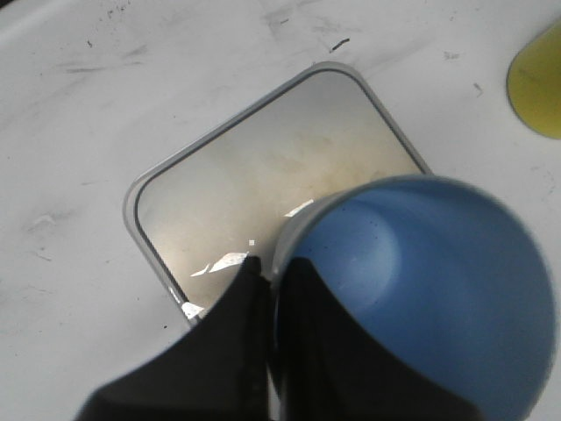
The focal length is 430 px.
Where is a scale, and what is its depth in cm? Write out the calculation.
Position in the image: (264, 175)
Opposite edges: (148, 261), (385, 109)
Size in pixels = sqrt((385 - 148)^2 + (261 - 109)^2) = 282 px
Actual size: about 14.1 cm
Depth = focal length * actual size / size in pixels = 430 * 14.1 / 282 = 21.5 cm
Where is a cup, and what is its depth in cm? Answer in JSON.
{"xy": [429, 281], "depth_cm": 16.6}
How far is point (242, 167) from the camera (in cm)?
21.3
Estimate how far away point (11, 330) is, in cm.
24.0
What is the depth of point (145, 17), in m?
0.26
